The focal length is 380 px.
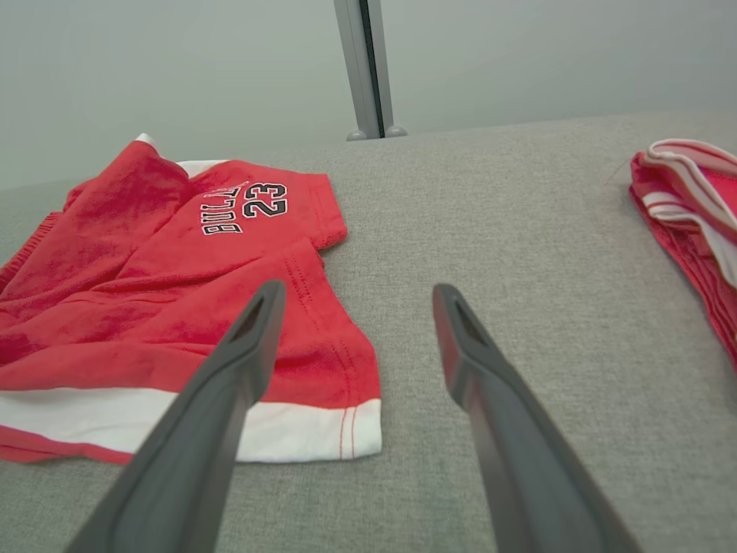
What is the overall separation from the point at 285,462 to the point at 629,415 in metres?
0.149

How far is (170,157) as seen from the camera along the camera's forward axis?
75.8 cm

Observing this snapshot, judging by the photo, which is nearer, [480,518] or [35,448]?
[480,518]

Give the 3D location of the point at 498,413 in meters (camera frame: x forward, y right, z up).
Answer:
(0.069, 0.024, -0.025)

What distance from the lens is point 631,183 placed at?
0.860ft

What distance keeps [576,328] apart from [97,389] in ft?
0.789

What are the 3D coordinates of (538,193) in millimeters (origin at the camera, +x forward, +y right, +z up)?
(267, 121, 60)

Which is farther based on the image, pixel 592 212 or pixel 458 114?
pixel 458 114

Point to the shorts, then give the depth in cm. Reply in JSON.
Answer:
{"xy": [166, 292], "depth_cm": 22.6}

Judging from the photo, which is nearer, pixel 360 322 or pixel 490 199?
pixel 360 322

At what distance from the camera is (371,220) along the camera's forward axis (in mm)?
272

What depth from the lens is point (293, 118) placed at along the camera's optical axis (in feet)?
2.196

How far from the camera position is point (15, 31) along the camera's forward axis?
613mm

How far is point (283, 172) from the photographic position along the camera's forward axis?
30.7cm

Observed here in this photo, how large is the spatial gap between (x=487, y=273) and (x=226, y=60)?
613mm

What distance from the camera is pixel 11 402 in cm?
18.3

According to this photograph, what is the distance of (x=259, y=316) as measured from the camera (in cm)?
9.1

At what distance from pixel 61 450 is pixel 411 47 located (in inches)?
24.64
